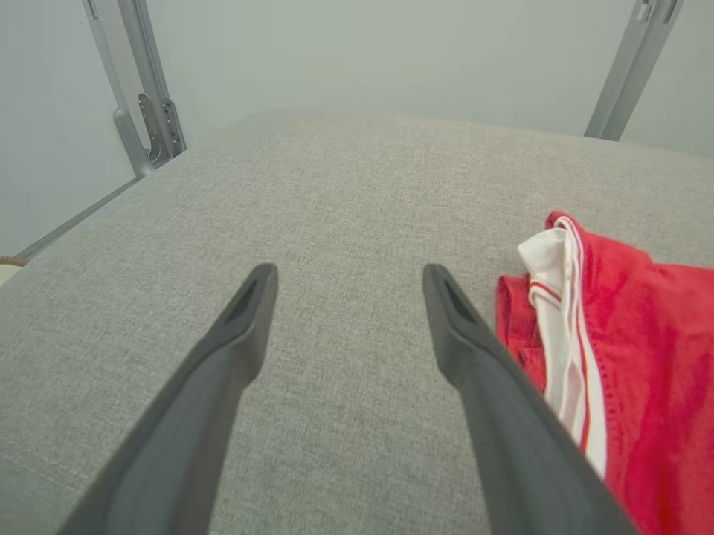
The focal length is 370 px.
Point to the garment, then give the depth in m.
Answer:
(675,371), 0.160 m

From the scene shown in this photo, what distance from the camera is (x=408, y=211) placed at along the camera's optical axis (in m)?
0.271

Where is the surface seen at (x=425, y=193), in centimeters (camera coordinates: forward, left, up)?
(28.9, -5.4, 5.9)

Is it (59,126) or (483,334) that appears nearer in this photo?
(483,334)

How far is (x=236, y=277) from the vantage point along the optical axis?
0.722ft

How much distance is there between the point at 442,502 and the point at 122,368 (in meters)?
0.163

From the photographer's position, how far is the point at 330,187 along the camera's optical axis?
0.294 metres

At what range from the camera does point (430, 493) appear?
151mm

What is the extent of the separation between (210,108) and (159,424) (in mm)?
879

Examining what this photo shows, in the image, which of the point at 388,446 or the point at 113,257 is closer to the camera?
the point at 388,446

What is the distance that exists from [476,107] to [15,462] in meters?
0.788

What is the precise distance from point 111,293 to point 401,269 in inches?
6.97

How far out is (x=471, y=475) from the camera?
0.155 meters

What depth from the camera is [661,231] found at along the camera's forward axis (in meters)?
0.261

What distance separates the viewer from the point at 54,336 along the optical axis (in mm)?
192

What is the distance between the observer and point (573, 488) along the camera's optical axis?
0.058m

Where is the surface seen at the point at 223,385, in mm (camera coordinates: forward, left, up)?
(72, 27, -24)
